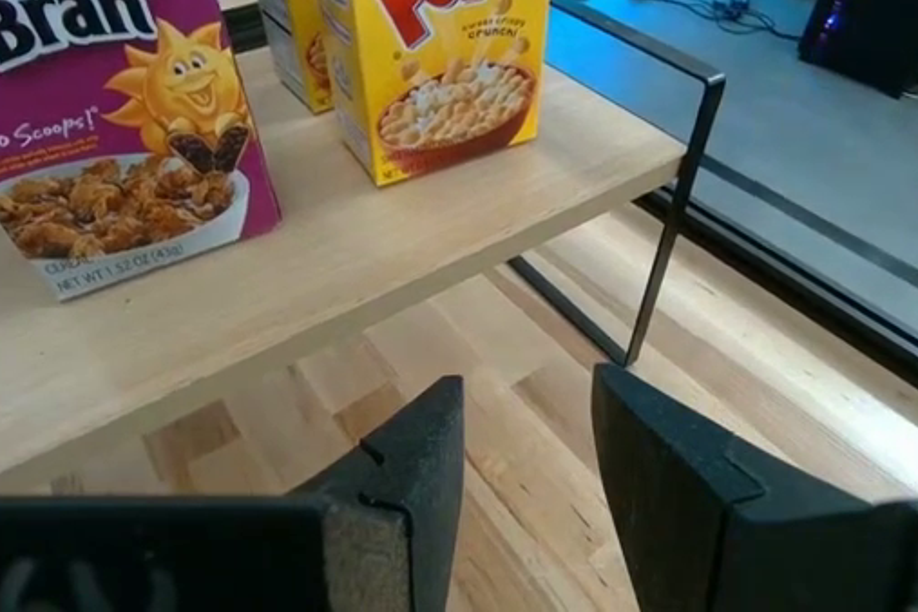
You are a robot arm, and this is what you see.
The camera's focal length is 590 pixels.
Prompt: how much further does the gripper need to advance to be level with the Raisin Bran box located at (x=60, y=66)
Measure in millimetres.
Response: about 60 millimetres

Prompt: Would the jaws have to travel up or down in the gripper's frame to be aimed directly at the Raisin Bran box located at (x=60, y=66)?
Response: up

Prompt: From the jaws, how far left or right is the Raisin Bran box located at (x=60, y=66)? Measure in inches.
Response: left: 4.5 inches

